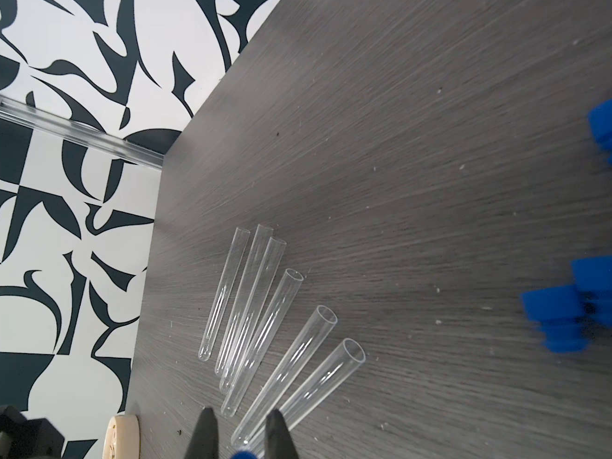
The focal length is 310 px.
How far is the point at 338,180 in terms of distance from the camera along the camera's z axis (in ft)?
0.794

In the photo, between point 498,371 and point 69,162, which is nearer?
point 498,371

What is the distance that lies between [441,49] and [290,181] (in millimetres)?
142

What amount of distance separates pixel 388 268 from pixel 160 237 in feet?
1.910

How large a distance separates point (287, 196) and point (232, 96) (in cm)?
25.0

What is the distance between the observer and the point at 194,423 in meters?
0.329

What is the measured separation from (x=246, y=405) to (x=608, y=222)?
24.9cm

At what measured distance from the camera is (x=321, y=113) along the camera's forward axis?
27.7cm

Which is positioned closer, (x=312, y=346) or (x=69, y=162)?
(x=312, y=346)

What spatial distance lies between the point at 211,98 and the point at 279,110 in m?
0.261

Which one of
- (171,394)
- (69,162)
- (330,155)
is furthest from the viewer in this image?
(69,162)

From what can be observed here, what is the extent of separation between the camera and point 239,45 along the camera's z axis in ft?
1.599

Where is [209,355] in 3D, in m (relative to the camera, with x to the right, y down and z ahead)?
(-0.108, 0.132, 0.329)

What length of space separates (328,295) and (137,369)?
544 millimetres

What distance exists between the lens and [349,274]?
0.212 m

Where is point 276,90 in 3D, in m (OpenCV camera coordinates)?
(-0.036, -0.143, 0.352)

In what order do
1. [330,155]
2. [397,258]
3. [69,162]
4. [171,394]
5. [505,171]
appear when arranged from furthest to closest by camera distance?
[69,162]
[171,394]
[330,155]
[397,258]
[505,171]

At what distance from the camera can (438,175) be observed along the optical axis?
182 mm

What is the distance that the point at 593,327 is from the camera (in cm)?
12.4

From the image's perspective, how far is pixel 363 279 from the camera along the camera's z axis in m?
0.202

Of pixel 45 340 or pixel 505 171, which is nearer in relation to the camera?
pixel 505 171

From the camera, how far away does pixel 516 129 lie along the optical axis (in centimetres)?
16.0

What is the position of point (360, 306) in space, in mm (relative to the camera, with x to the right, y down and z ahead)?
(32, 45, 200)
